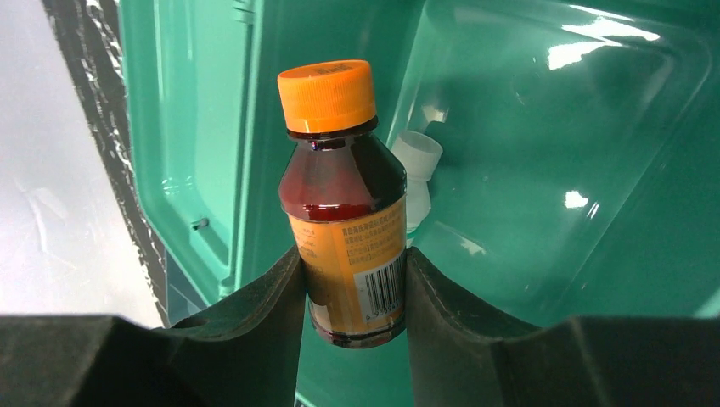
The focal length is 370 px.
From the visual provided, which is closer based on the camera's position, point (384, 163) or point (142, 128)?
point (384, 163)

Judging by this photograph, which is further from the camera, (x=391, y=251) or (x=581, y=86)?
(x=581, y=86)

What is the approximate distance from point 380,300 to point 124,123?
0.444 metres

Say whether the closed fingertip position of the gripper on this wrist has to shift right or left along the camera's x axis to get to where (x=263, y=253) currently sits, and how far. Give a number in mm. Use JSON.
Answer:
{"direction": "left", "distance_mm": 49}

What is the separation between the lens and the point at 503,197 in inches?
8.96

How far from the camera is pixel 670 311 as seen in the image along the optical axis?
0.103 meters

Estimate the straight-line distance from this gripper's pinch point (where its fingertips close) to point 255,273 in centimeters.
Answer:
7.3

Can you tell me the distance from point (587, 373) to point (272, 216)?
0.165 meters

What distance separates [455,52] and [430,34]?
0.062ft

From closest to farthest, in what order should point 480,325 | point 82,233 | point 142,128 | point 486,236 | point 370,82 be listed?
point 480,325 → point 370,82 → point 486,236 → point 142,128 → point 82,233

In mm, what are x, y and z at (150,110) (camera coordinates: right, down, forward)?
(-156, -72, 272)

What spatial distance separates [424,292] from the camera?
10.1cm

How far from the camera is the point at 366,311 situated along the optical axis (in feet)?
0.412

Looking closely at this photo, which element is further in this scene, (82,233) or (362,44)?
(82,233)

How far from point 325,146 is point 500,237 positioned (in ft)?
0.555

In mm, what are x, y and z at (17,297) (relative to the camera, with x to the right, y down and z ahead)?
(-422, 111, 448)

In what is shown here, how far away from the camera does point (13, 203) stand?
444 millimetres

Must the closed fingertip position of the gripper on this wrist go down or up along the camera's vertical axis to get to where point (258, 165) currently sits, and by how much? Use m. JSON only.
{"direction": "up", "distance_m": 0.037}

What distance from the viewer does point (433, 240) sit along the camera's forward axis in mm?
263

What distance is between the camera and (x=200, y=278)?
24.4cm

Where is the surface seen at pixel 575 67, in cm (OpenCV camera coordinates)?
(11.0, -7.2, 18.7)

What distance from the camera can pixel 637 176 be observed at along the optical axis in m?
0.187

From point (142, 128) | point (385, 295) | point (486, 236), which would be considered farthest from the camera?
point (142, 128)

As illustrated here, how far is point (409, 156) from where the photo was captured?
211 mm

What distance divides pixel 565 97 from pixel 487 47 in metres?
0.050

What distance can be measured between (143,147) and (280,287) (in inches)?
9.63

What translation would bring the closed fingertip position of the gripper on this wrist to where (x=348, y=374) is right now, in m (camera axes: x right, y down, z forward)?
(-0.005, 0.074, 0.056)
